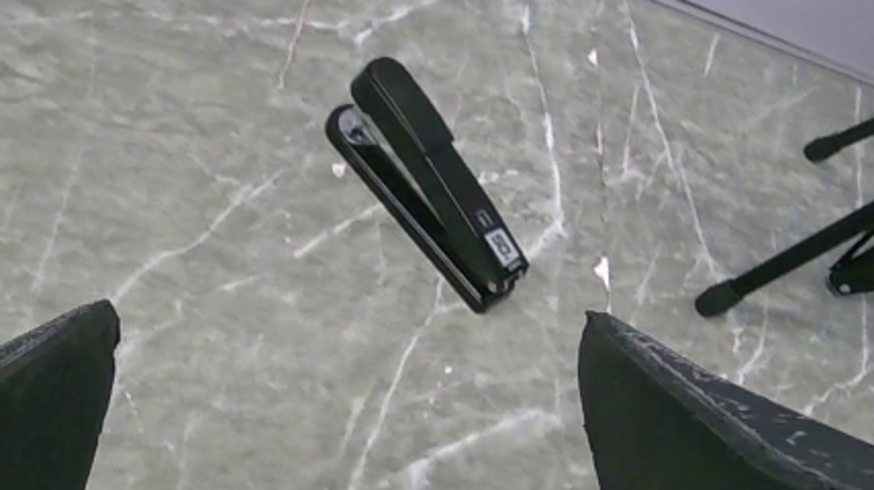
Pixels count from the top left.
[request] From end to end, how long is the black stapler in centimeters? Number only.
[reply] 14.3
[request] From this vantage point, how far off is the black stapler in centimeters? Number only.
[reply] 44.6
